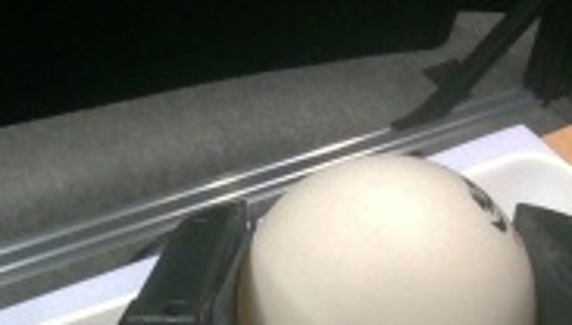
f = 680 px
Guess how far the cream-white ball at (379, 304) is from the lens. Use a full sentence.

Relative to the camera, the cream-white ball at (379, 304) sits at a depth of 3.2 in.

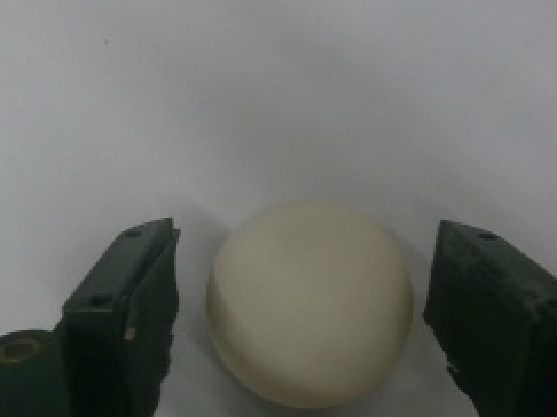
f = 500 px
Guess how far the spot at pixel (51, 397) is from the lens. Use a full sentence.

Relative to the camera, the spot at pixel (51, 397) sits at a depth of 2.1 in.

